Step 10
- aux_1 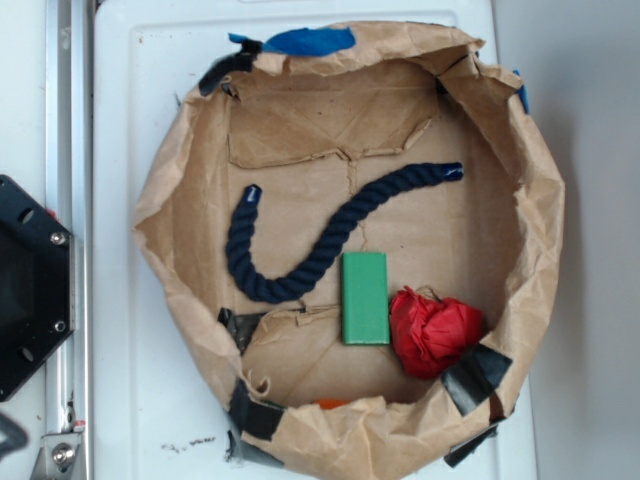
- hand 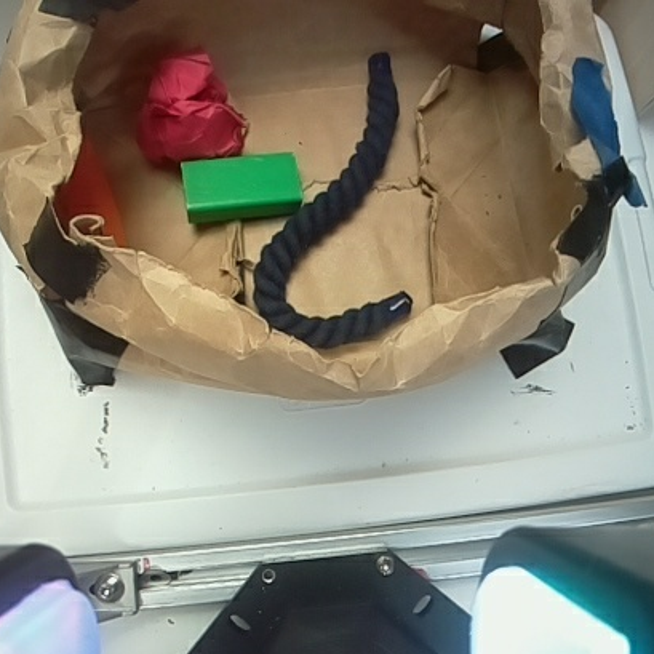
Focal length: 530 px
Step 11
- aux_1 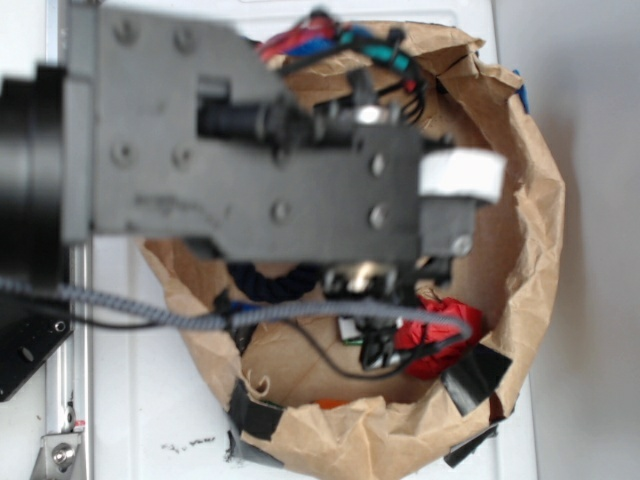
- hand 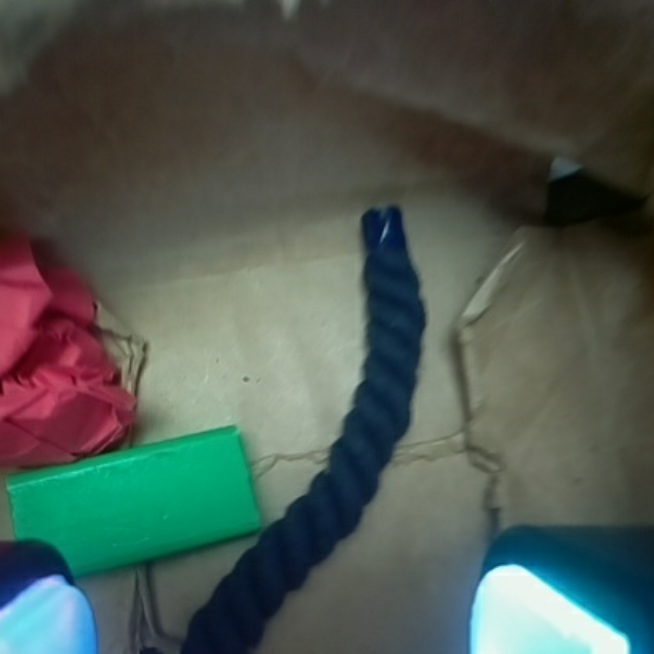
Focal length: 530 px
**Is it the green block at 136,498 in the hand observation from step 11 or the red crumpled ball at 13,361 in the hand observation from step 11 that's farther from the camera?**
the green block

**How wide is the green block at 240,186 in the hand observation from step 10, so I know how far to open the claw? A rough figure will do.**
3 centimetres

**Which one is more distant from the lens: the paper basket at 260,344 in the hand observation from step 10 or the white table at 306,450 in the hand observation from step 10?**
the white table

